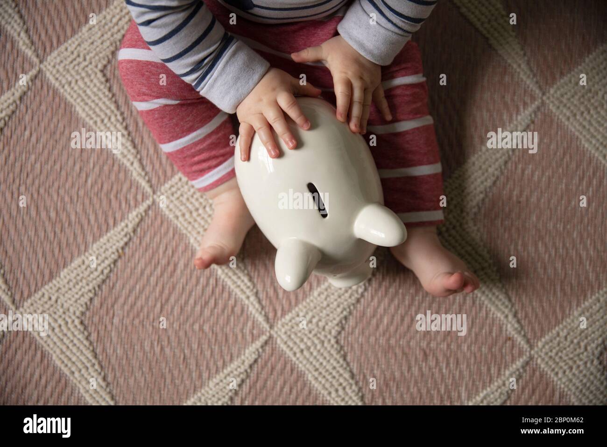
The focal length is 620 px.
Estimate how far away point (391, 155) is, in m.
0.65
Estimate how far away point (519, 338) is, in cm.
69.7
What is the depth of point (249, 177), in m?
0.58
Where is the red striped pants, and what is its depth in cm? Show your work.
Pixel: (273, 43)
Endpoints: (121, 75), (436, 145)
Apparent span = √((436 - 121)² + (145 - 75)²) = 323 px
Real span ≈ 33.8 cm
Distance = focal length · real span / apparent span = 620 · 33.8 / 323 = 64.9 cm
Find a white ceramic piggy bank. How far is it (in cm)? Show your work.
Pixel: (318, 201)
Endpoints: (298, 99), (351, 285)
Apparent span = √((351 - 298)² + (285 - 99)²) = 193 px
Real span ≈ 17.6 cm
Distance = focal length · real span / apparent span = 620 · 17.6 / 193 = 56.5 cm
